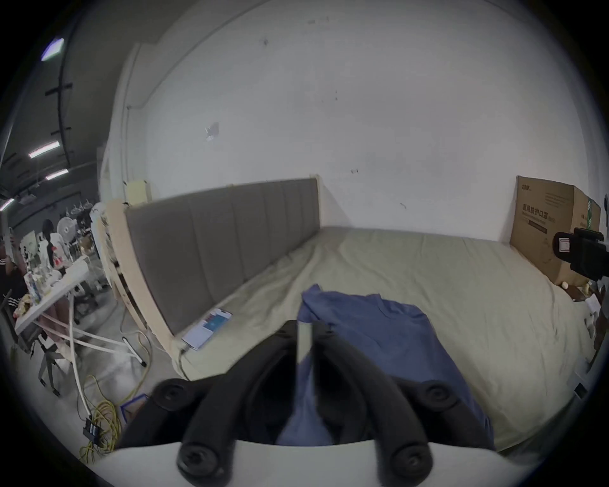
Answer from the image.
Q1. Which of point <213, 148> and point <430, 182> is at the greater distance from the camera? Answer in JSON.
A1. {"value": "point <213, 148>"}

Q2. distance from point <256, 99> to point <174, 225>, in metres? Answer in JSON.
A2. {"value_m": 1.456}

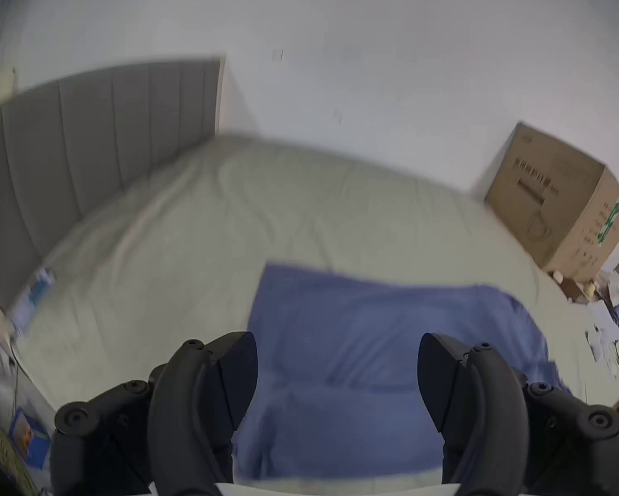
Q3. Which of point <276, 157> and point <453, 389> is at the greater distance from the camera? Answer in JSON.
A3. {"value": "point <276, 157>"}

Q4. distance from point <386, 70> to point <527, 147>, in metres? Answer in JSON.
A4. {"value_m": 0.791}

